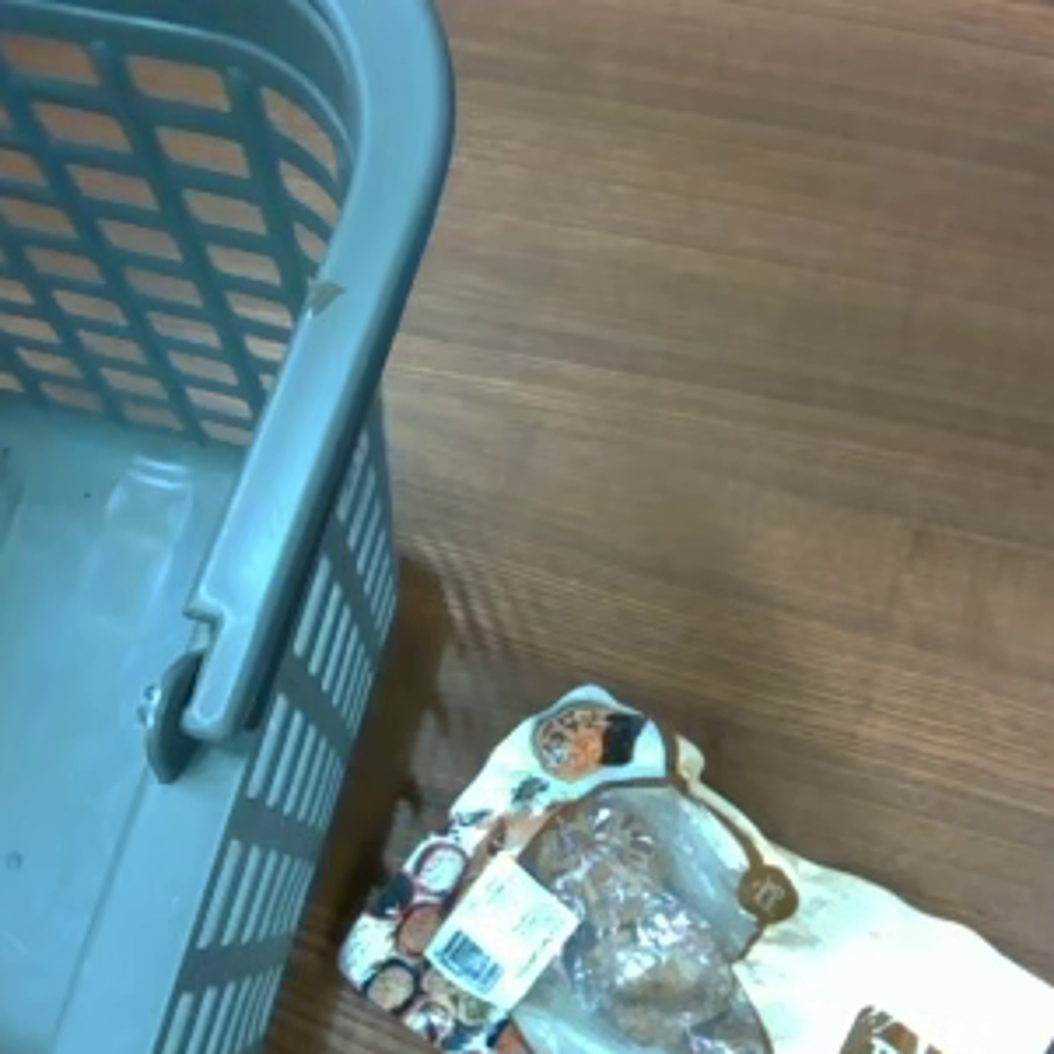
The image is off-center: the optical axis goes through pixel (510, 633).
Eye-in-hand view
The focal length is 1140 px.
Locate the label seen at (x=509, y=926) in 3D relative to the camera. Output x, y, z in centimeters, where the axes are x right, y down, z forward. (0.1, 10.8, 41.8)
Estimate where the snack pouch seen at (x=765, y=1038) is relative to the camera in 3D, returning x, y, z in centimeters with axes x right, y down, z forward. (9.2, 14.3, 40.1)
